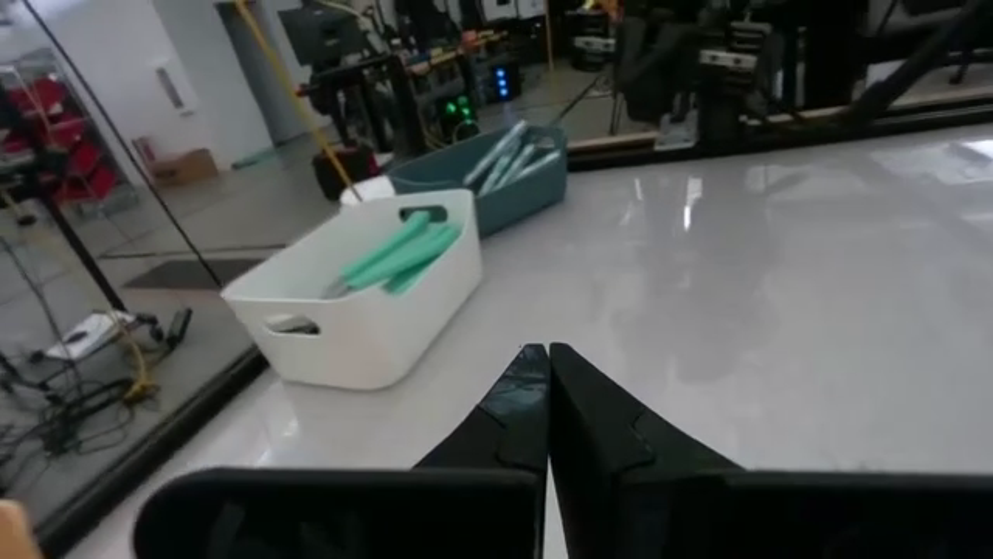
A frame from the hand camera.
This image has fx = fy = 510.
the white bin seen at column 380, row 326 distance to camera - 344 millimetres
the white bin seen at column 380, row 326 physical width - 203 millimetres
